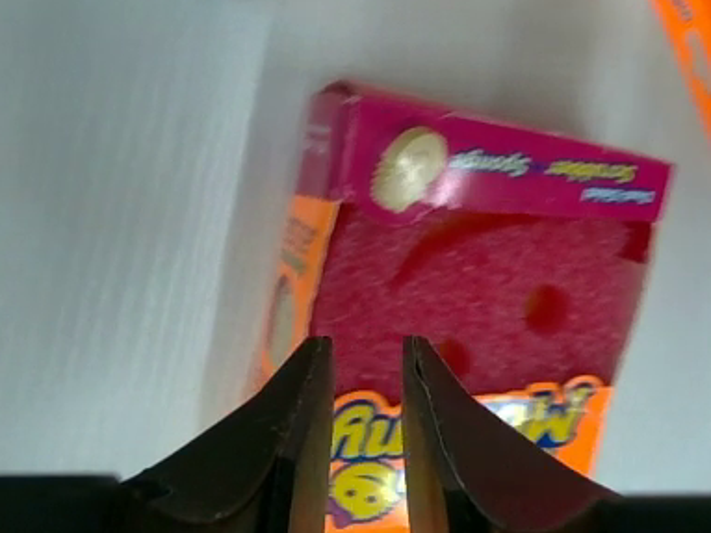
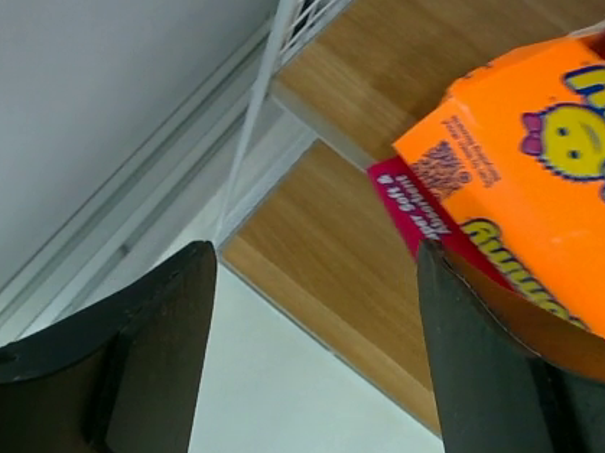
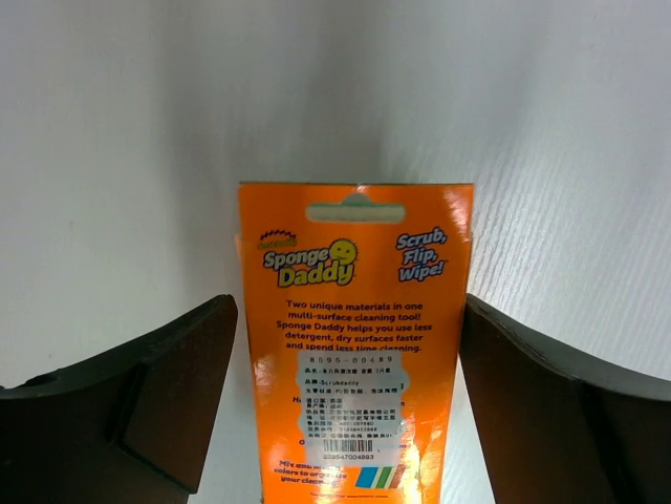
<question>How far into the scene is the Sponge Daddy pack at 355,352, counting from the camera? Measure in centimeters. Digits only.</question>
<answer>13.1</answer>
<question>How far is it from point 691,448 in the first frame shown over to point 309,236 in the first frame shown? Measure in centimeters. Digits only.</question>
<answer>19.8</answer>
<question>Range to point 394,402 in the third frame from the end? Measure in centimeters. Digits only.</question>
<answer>20.4</answer>
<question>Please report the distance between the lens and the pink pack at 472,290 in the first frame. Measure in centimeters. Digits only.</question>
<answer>20.3</answer>
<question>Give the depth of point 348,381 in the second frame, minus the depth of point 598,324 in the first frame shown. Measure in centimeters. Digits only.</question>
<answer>18.4</answer>
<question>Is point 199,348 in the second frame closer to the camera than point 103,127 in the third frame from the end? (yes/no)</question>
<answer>yes</answer>
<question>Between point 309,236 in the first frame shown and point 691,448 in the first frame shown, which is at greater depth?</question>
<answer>point 691,448 in the first frame shown</answer>
